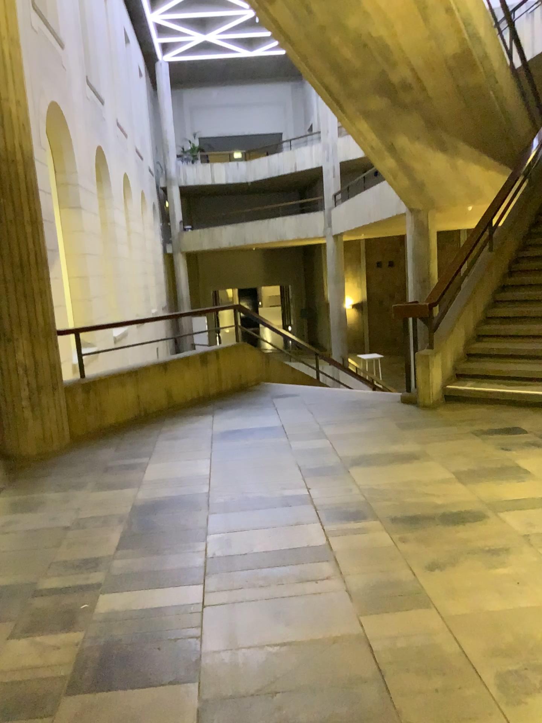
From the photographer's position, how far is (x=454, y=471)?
369 cm

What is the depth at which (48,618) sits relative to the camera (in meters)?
2.42

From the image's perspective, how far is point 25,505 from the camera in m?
3.63

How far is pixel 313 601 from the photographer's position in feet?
7.90

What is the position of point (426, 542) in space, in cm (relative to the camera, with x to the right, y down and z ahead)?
(74, 89, 284)

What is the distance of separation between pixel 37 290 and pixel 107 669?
3166 millimetres

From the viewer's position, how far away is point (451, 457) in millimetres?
3953

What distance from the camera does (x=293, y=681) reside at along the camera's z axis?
198 centimetres

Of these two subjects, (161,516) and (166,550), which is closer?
(166,550)

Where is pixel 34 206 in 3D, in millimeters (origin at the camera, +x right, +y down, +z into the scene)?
(-1767, -1103, 4500)

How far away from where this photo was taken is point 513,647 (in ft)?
6.75

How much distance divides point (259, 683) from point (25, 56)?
4599 millimetres

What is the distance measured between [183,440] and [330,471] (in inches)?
54.3

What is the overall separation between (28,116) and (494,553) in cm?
430

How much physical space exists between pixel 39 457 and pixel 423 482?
9.53 feet

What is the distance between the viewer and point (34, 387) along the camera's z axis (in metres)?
4.62

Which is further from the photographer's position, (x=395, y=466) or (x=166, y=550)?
(x=395, y=466)

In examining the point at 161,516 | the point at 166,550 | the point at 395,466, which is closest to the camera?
the point at 166,550

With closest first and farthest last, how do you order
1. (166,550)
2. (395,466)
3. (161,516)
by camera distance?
1. (166,550)
2. (161,516)
3. (395,466)

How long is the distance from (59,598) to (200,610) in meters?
0.64

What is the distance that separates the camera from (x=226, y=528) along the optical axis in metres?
3.12

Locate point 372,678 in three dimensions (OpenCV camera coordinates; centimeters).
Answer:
(33, 105, 195)
